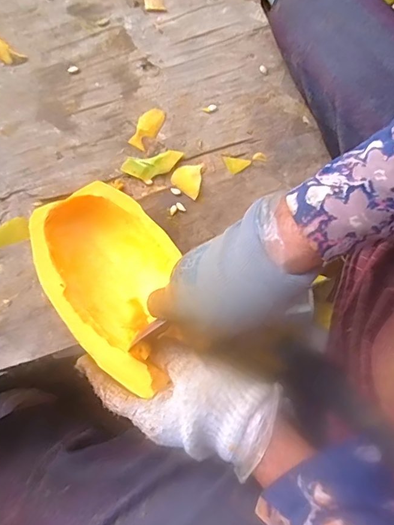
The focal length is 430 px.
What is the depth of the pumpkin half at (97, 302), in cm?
39.1
